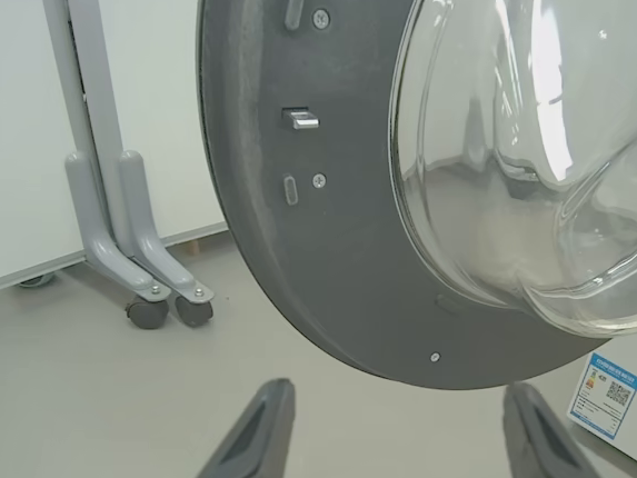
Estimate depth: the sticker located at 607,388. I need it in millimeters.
The depth is 685 millimeters.
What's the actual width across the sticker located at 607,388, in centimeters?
I'd say 6.4 centimeters.
